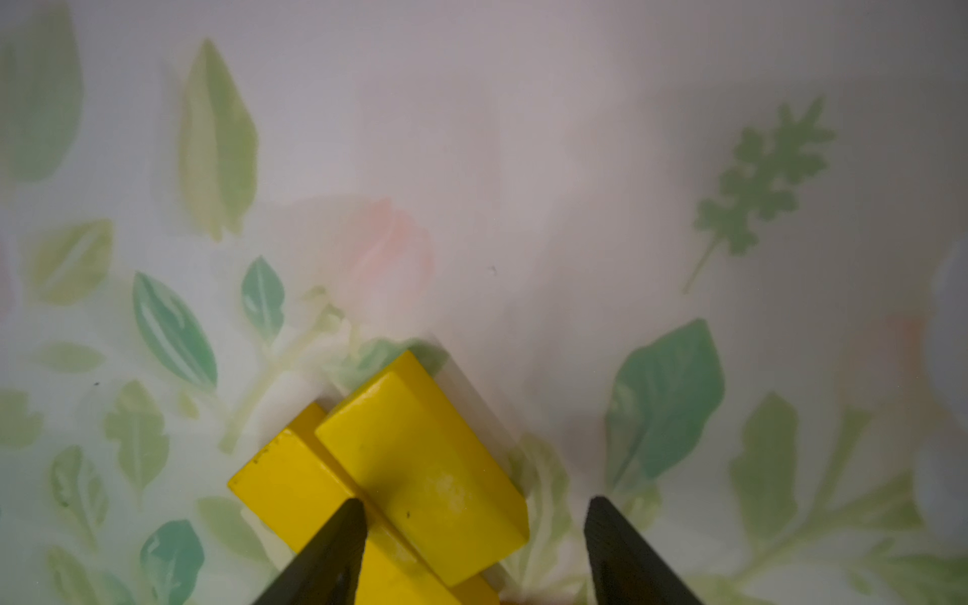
distance camera to the yellow block at pixel column 398, row 437:
9.1 centimeters.
TCP centering move for the yellow block at pixel column 398, row 437:
Left: 2.2 centimeters / up: 1.9 centimeters.
